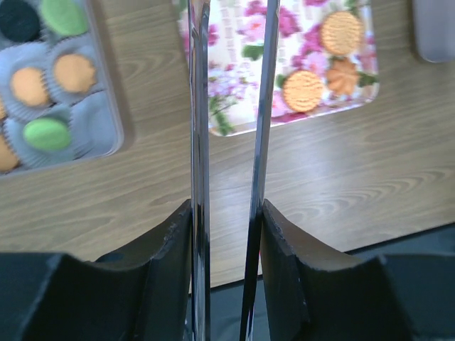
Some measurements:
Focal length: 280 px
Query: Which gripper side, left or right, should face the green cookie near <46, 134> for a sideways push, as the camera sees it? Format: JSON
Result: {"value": "left"}
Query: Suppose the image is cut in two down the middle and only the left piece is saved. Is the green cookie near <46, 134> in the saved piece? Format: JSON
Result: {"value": "yes"}
